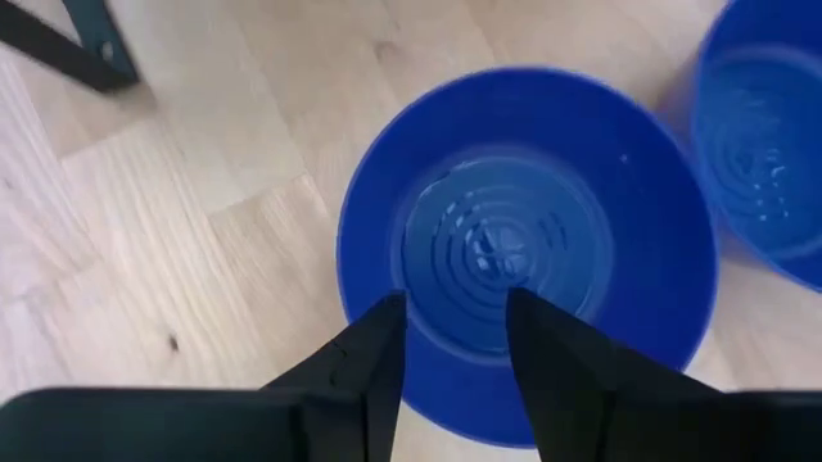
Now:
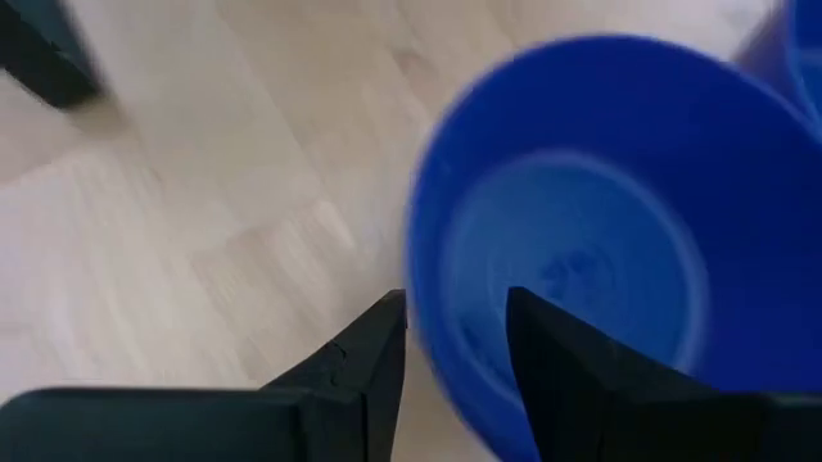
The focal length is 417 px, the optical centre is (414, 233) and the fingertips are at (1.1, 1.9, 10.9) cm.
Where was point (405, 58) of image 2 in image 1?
[382, 48]
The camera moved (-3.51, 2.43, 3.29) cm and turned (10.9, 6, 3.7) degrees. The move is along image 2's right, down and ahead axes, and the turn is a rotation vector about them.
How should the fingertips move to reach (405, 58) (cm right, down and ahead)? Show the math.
Match in image 1: (382, 48)
Lens distortion: small
With the camera's turn undone = (382, 48) rotated by (-10.9, -6, -3.7) degrees = (332, 138)
Shift in y = 138 - 58 = 80 px
Pixels from centre = 138 - 233 = -95 px
Depth = (focal length · move down - pixels from centre · move ahead) / shift = (417 · 2.43 - (-95) · 3.29) / 80 = (1013.31 - (-312.55)) / 80 = 1325.86 / 80 = 16.6 cm
Right of the camera = (x - centre x) · depth / focal length = (405 - 414) · 16.6 / 417 = -0.4 cm
Down from the camera = (y - centre y) · depth / focal length = (58 - 233) · 16.6 / 417 = -7.0 cm
From the fingertips = (right, down, depth) - fingertips = (-0.4, -7.0, 16.6) - (1.1, 1.9, 10.9) = (-1.5, -8.9, 5.7) cm
Between the fingers? no
